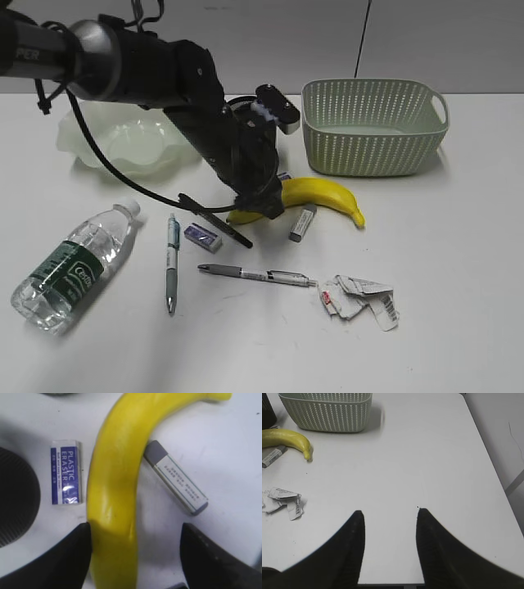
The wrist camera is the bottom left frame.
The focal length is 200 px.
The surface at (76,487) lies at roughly 15.2 centimetres from the camera.
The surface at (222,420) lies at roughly 16.8 centimetres from the camera.
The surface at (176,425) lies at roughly 16.7 centimetres from the camera.
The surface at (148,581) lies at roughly 15.4 centimetres from the camera.
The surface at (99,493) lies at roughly 12.7 centimetres from the camera.
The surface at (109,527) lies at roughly 12.4 centimetres from the camera.
